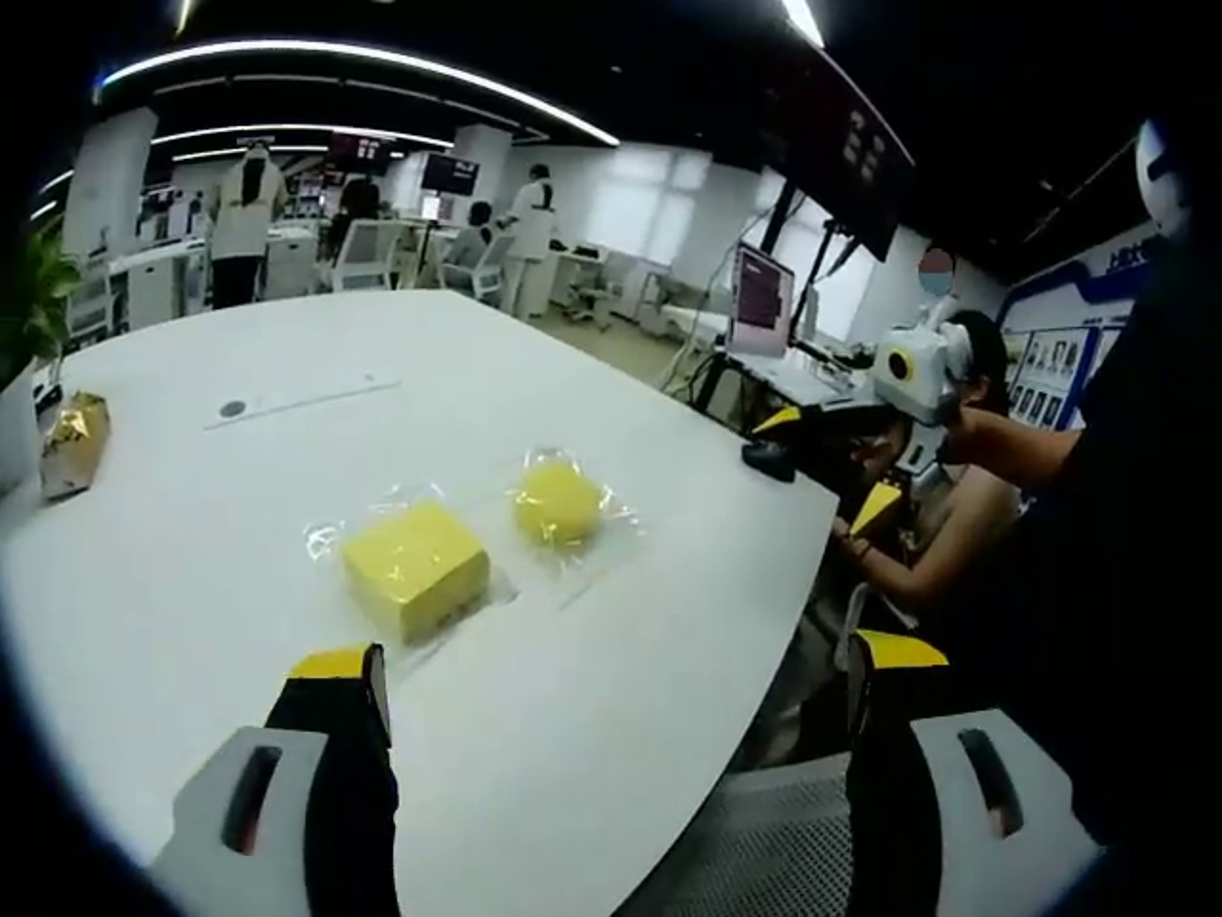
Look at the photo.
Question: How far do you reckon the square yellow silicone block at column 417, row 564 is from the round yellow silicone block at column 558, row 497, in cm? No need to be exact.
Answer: 14

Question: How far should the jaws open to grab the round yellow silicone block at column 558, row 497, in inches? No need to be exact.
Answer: 3

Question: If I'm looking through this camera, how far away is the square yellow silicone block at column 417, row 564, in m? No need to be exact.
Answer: 0.23

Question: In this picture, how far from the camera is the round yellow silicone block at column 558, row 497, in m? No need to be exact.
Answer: 0.34

